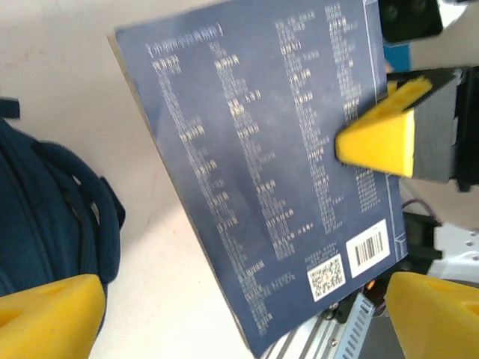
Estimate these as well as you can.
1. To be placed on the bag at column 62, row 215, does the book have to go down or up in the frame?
Down.
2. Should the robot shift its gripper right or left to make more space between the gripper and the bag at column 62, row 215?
Right.
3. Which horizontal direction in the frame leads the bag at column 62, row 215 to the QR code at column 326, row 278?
Right.
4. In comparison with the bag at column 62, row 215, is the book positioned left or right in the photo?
Right.
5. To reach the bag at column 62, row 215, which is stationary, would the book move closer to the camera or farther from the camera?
Farther.
